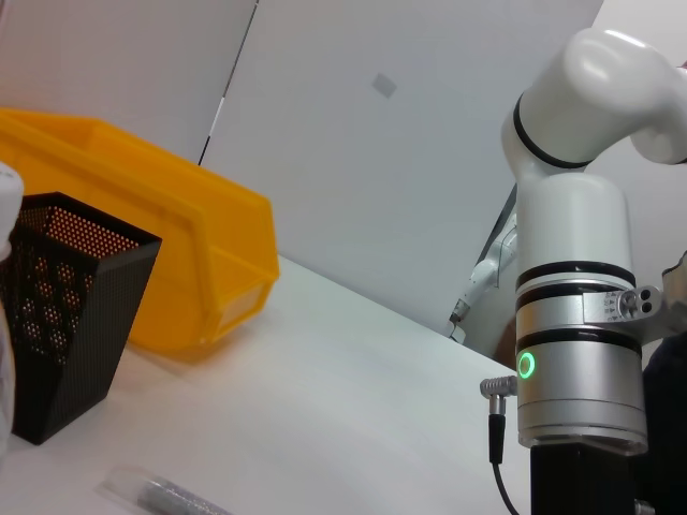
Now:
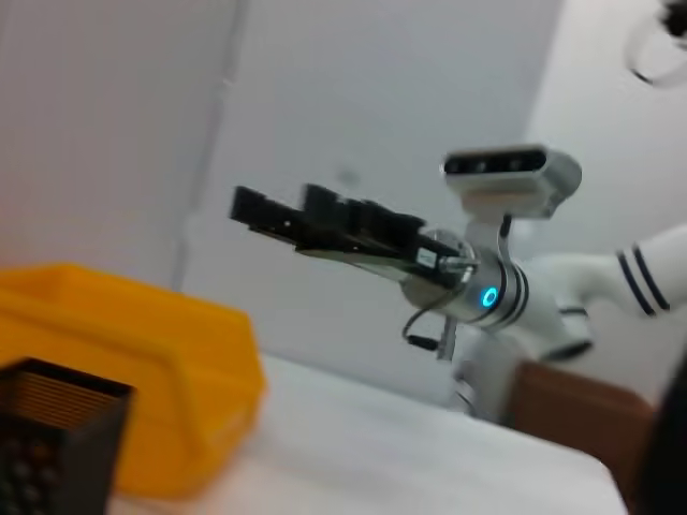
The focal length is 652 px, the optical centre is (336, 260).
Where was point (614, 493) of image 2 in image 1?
hidden
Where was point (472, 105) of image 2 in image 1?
[528, 29]
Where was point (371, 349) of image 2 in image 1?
[381, 264]
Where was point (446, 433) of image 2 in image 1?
[442, 353]
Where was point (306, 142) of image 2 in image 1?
[349, 43]
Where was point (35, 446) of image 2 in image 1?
[63, 270]
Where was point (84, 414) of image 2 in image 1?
[108, 256]
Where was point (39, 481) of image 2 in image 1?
[62, 303]
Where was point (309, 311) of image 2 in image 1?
[326, 218]
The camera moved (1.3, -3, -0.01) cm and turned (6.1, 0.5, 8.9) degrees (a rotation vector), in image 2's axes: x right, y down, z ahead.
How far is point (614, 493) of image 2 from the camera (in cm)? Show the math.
Match in image 1: hidden, so can't triangulate
Depth by eye: about 68.7 cm
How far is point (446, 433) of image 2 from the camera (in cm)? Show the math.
Match in image 1: (442, 353)
Lens distortion: small
Corrected for the turn = (442, 353) rotated by (-6.1, -0.5, -8.9) degrees = (457, 407)
Shift in y = 407 - 433 = -26 px
Pixels from centre = 407 - 260 = 147 px
Depth = (focal length * move down - pixels from centre * move ahead) / shift = (652 * (-3) - 147 * (-0.01)) / (-26) = (-1956 - (-1.47)) / (-26) = -1954.53 / (-26) = 75.2 cm
